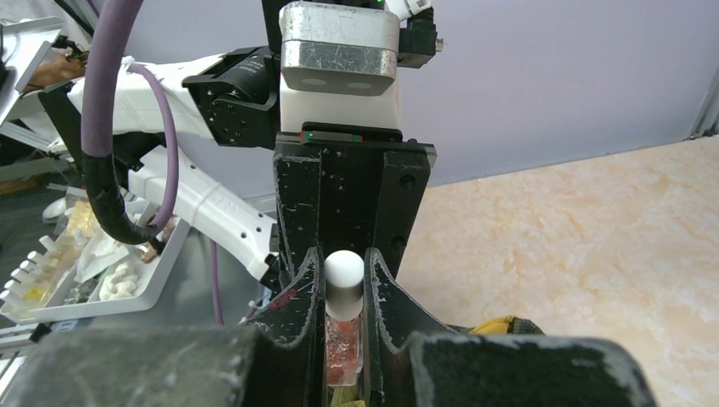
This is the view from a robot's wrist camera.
How much distance separates the camera from pixel <97, 75>? Tell me briefly.
Approximately 96 mm.
Give the depth of pixel <609, 106> relative to the camera. Tell me briefly.
Maybe 685 mm.
If you measured from the camera, would pixel <31, 201> or pixel <205, 91> be closer? Tell me briefly.
The nearer one is pixel <205, 91>.
From this vantage point, how far off is pixel <258, 52>? Tell me briefly.
296 mm.
Let me know the depth of pixel <653, 84>. Tell me briefly.
That's 661 mm.
